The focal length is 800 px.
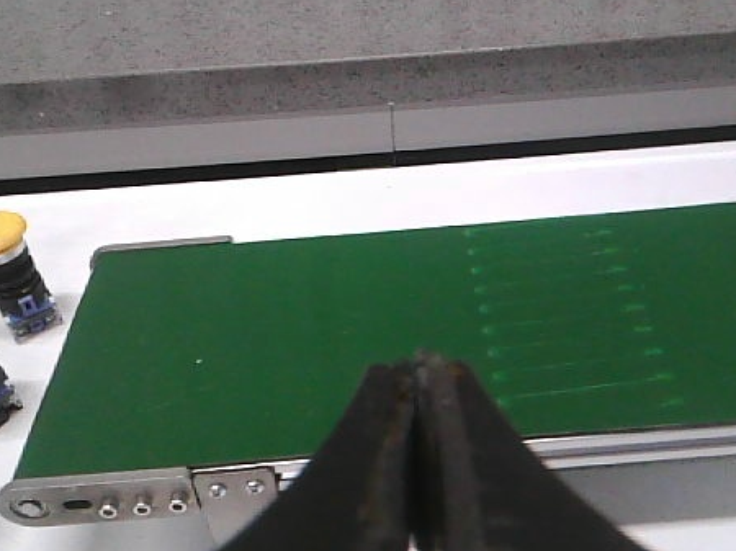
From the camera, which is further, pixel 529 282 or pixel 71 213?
pixel 71 213

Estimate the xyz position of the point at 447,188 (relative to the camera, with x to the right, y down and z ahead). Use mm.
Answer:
(60, -65, 597)

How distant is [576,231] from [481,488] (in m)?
0.374

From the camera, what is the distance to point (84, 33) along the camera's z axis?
62.5cm

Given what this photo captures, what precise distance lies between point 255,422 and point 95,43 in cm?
37.8

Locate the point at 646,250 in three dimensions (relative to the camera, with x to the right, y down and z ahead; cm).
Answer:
(14.8, -1.3, 41.9)

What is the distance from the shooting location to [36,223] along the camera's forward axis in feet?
1.987

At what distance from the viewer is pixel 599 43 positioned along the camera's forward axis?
55.2 cm

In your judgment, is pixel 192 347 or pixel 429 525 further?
pixel 192 347

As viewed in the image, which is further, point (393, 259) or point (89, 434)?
point (393, 259)

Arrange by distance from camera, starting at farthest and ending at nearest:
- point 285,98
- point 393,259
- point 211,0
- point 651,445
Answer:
1. point 211,0
2. point 285,98
3. point 393,259
4. point 651,445

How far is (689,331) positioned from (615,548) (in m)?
0.330

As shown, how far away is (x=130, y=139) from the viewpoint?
0.611 meters

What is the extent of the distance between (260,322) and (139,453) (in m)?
0.086

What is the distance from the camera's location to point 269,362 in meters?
0.385

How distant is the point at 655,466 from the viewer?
401 millimetres

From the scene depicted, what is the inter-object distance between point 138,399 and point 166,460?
39 millimetres

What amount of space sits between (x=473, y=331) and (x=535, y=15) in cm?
31.0

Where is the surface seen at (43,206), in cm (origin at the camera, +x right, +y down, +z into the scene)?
(-24.5, -5.3, 62.2)

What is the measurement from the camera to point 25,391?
1.574 feet

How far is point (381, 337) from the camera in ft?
1.280

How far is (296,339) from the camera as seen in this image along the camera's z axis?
0.395m

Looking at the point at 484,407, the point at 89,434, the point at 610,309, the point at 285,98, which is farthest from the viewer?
the point at 285,98
